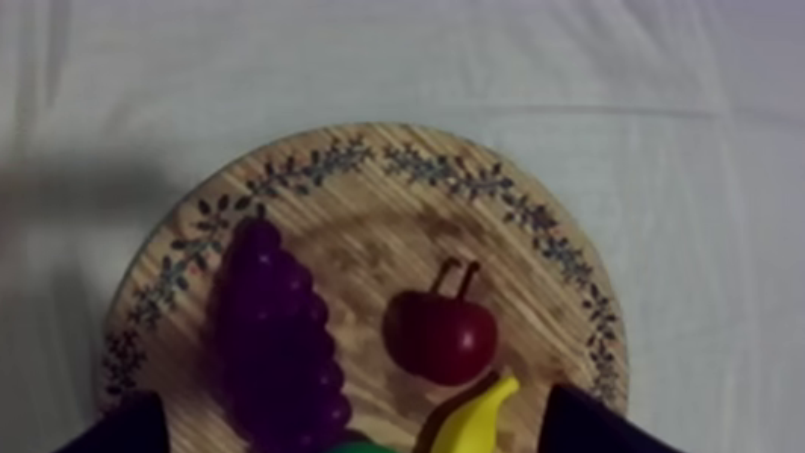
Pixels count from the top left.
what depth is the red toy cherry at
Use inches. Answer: 11.6
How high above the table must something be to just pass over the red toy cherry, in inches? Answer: 1.9
